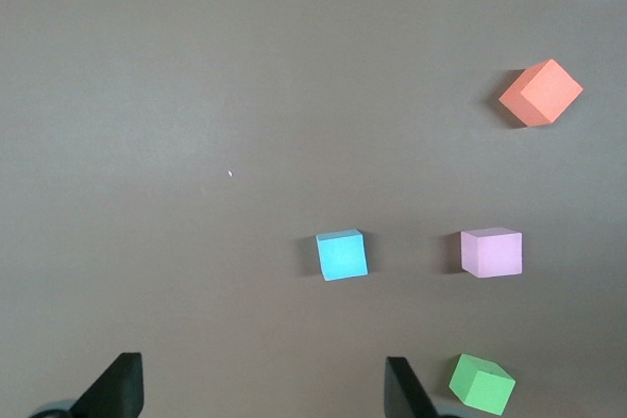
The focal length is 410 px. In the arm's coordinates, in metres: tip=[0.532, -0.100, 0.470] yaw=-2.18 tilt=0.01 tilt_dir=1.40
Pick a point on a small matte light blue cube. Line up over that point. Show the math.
Small matte light blue cube: pixel (340, 248)
Spot straight below the gripper: (287, 233)
Gap right in the image ≈ 0.076 m
Gap up in the image ≈ -0.015 m
Image right, in the arm's axes = (cos(yaw), sin(yaw)) = (cos(-2.18), sin(-2.18)) = (-0.572, -0.820)
Image up, in the arm's axes = (-sin(yaw), cos(yaw)) = (0.820, -0.572)
Move = gap right * image right + gap up * image up = 0.076 * (-0.572, -0.820) + (-0.015) * (0.820, -0.572) = (-0.056, -0.054) m
New position = tip + move = (0.532, -0.100) + (-0.056, -0.054) = (0.476, -0.154) m
Length of the move = sqrt((-0.056)^2 + (-0.054)^2) = 0.078 m
Lined up to begin with (within 0.02 m)? 0.078 >= 0.02, so no
